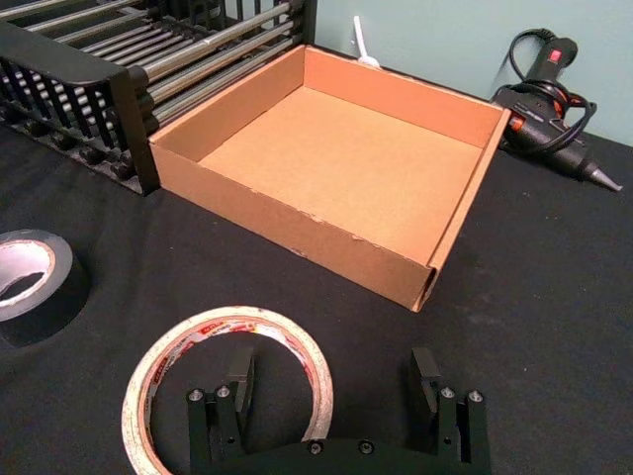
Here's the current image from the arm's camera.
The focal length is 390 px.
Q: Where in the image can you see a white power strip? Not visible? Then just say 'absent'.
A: absent
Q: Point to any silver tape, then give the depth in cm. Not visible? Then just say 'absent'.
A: (59,298), 19 cm
